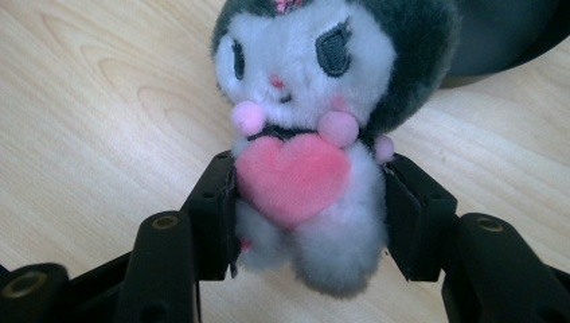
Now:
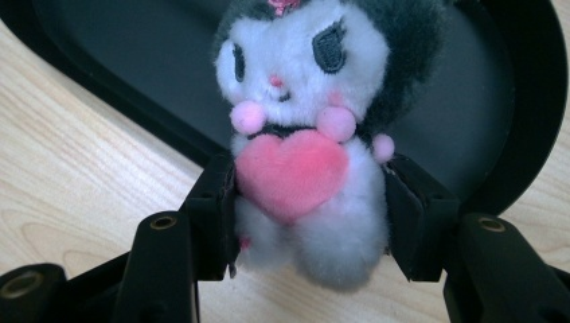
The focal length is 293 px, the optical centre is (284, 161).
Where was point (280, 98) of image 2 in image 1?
moved
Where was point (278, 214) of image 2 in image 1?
moved
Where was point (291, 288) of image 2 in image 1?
hidden
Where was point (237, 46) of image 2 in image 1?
moved
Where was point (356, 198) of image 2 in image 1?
moved
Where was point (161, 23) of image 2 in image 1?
out of view
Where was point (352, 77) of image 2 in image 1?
moved
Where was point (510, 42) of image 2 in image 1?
out of view
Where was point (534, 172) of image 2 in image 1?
out of view
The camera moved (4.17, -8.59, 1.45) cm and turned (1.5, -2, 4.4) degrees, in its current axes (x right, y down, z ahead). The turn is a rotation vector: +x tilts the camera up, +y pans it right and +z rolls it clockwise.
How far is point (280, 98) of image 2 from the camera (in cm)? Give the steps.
Same point in image 1: it moved, so can't triangulate
Depth ≈ 8.0 cm
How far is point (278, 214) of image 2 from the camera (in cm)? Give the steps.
Same point in image 1: it moved, so can't triangulate
Depth ≈ 7.8 cm
